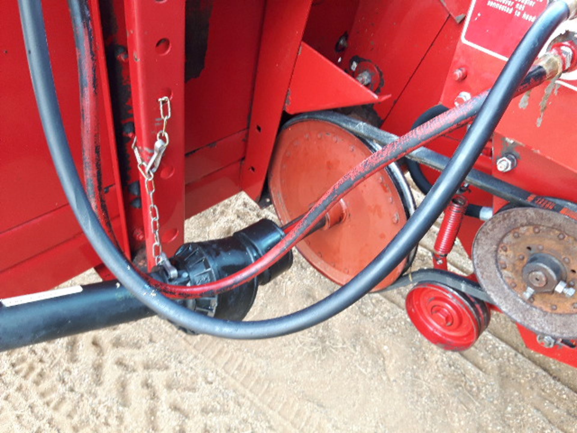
Operator: Before I do anything, I need to know how wide the red coil spring is.
(1) 0.05 m (2) 0.08 m (3) 0.04 m
Robot: 3
Operator: Can you tell me whether the red hydraulic hose @ [322, 204] or the red coil spring is closer to the camera?
(1) the red hydraulic hose (2) the red coil spring
Robot: 1
Operator: Say the depth of the rusty metal disc @ [356, 210].
(1) 5.56 m (2) 0.86 m (3) 1.60 m (4) 2.98 m
Robot: 3
Operator: So how long's the rusty metal disc @ [356, 210]?
(1) 0.20 m (2) 0.39 m
Robot: 2
